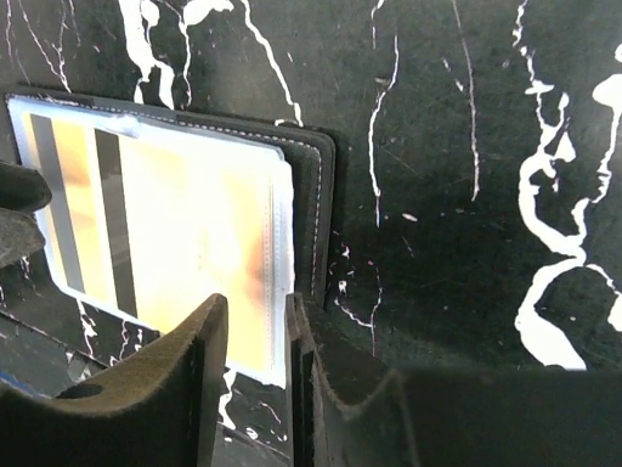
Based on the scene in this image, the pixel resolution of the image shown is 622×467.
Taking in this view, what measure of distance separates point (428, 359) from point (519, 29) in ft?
0.34

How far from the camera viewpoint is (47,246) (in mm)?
222

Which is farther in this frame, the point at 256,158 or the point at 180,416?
the point at 256,158

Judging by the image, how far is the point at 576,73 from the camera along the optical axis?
0.367 ft

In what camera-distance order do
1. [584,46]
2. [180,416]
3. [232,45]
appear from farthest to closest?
1. [232,45]
2. [584,46]
3. [180,416]

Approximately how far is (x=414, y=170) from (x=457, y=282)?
0.04 meters

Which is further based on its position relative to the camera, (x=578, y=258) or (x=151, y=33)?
(x=151, y=33)

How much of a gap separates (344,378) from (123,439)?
0.135 ft

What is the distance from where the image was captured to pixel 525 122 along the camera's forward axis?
4.75 inches

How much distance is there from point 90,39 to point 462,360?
0.17 metres

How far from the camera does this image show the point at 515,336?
145 mm

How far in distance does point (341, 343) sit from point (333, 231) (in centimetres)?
6.3

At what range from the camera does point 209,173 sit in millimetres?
157

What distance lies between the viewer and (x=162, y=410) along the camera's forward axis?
6.1 centimetres

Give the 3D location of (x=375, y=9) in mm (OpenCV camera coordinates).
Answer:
(17, -58, 125)

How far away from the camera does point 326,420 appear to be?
0.07 meters

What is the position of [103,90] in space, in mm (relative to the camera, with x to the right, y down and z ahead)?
(-79, -55, 179)

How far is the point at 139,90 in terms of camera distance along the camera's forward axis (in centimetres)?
17.1

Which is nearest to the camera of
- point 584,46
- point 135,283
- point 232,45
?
point 584,46

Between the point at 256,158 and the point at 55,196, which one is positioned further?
the point at 55,196

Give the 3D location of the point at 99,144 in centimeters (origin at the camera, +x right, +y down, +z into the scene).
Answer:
(-8.1, -3.4, 17.7)

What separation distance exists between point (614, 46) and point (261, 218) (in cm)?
10.1

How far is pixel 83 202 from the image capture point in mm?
195
